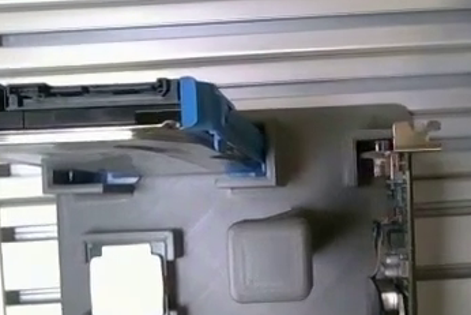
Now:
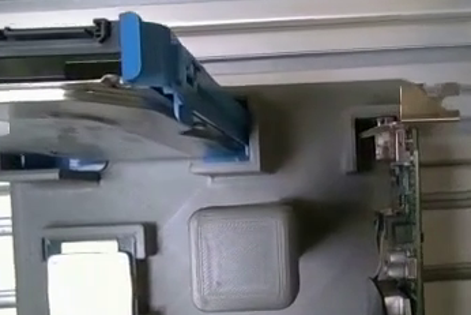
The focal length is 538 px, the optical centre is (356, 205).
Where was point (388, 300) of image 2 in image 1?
[384, 296]
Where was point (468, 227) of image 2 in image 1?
[455, 232]
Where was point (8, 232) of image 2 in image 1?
[53, 237]
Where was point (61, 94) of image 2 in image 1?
[130, 135]
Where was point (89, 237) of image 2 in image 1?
[124, 242]
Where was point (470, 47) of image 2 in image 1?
[457, 74]
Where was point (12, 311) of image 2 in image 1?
[57, 306]
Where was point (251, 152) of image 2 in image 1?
[267, 169]
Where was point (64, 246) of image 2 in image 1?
[104, 249]
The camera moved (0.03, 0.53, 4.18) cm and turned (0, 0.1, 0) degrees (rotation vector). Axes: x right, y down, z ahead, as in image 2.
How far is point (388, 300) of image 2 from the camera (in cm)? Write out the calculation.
Same point in image 1: (384, 296)
Lens distortion: small
Without the rotation = (384, 296) rotated by (0, -0.1, 0) degrees = (383, 296)
Shift in x = 383 - 388 = -5 px, too small to triangulate
Estimated depth ≈ 21.5 cm
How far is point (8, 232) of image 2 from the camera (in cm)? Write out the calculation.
Same point in image 1: (53, 237)
Lens distortion: too large to triangulate
Estimated depth ≈ 28.9 cm
